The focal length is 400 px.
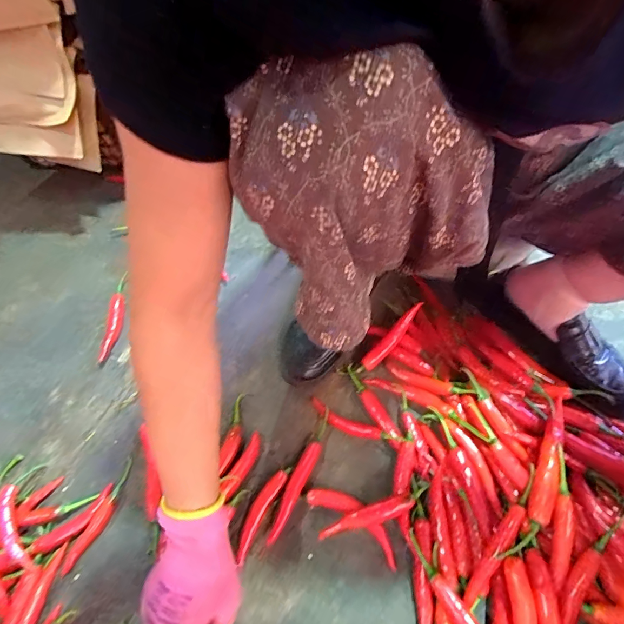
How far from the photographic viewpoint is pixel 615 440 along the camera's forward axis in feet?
1.55

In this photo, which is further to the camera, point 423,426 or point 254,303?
point 254,303

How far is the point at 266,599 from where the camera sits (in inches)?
17.45

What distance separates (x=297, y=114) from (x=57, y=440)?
57.4 cm

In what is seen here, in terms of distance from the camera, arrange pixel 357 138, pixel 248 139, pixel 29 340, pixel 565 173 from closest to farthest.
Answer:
pixel 357 138
pixel 248 139
pixel 565 173
pixel 29 340

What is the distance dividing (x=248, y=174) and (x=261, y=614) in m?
0.47

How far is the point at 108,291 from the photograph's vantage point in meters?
0.69

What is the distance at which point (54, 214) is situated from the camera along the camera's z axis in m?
0.84

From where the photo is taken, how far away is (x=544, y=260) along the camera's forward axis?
0.50 m

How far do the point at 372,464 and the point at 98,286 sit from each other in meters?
0.55

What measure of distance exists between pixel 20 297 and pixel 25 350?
120mm

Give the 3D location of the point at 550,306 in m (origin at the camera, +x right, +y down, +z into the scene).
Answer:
(0.298, -0.007, 0.495)

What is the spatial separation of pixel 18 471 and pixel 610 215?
750mm

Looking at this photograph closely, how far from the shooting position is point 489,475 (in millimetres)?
468

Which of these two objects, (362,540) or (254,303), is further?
(254,303)

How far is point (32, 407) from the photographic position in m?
0.58

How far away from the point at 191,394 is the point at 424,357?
0.34 m

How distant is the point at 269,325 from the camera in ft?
2.07

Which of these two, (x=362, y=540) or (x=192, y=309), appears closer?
(x=192, y=309)

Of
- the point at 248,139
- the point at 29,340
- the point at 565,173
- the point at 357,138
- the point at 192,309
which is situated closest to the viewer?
the point at 357,138

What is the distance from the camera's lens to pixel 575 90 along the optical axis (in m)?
0.22

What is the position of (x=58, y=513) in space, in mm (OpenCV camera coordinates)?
(-310, 247, 484)

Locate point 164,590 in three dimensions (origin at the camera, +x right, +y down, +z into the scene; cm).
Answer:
(-13.5, 25.4, 36.1)
